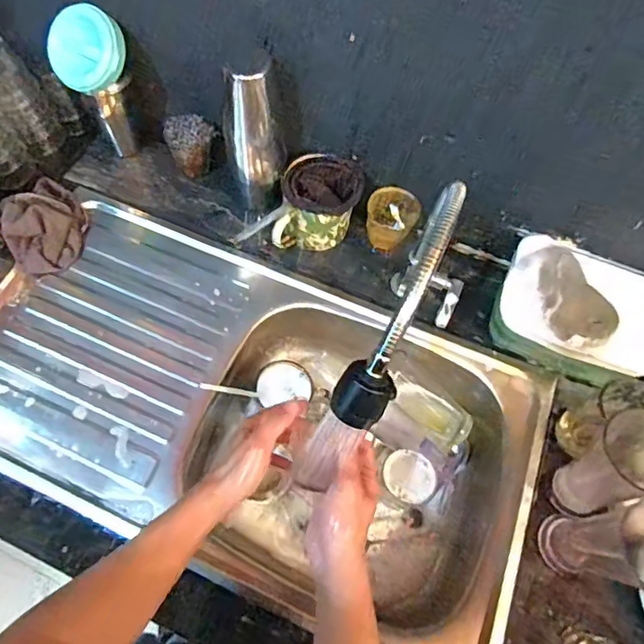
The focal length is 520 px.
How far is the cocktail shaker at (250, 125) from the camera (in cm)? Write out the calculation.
Endpoints: (243, 60), (264, 213)
Actual span ≈ 21.2 cm
Apparent span = √((264 − 243)² + (213 − 60)²) = 154 px
Distance = focal length × actual span / apparent span = 520 × 21.2 / 154 = 71.6 cm
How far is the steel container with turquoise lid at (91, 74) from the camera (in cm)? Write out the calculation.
Endpoints: (100, 8), (117, 154)
Actual span ≈ 21.2 cm
Apparent span = √((117 − 100)² + (154 − 8)²) = 147 px
Distance = focal length × actual span / apparent span = 520 × 21.2 / 147 = 75.0 cm
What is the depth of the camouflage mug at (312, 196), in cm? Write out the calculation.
Endpoints: (328, 153), (309, 252)
Actual span ≈ 14.2 cm
Apparent span = √((328 − 309)² + (252 − 153)²) = 101 px
Distance = focal length × actual span / apparent span = 520 × 14.2 / 101 = 73.1 cm
